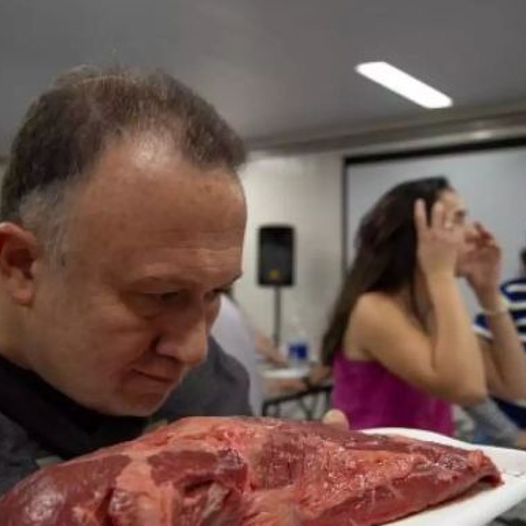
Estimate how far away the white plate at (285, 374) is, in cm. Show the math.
Edges: (262, 374), (307, 372)
Actual span ≈ 34.6 cm
Apparent span = √((307 - 262)² + (374 - 372)²) = 45 px
Focal length ≈ 620 px
Depth = focal length × actual span / apparent span = 620 × 34.6 / 45 = 476.7 cm
